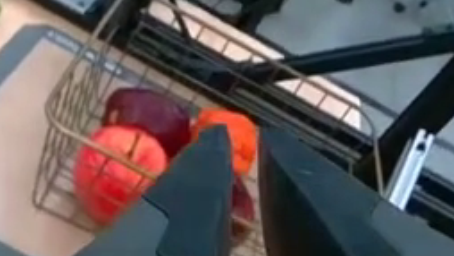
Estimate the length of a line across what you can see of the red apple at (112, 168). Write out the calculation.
Actual size ≈ 7.8 cm
Edges: (80, 203), (146, 132)
Size in pixels = √((146 − 80)² + (203 − 132)²) = 97 px
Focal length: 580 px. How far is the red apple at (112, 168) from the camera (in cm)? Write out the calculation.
Depth = focal length × actual size ÷ size in pixels = 580 × 7.8 ÷ 97 = 46.6 cm
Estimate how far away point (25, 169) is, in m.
0.502
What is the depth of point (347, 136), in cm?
73.3
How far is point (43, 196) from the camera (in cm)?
48.8
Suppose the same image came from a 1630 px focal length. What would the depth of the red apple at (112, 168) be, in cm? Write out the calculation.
Depth = focal length × actual size ÷ size in pixels = 1630 × 7.8 ÷ 97 = 131.1 cm
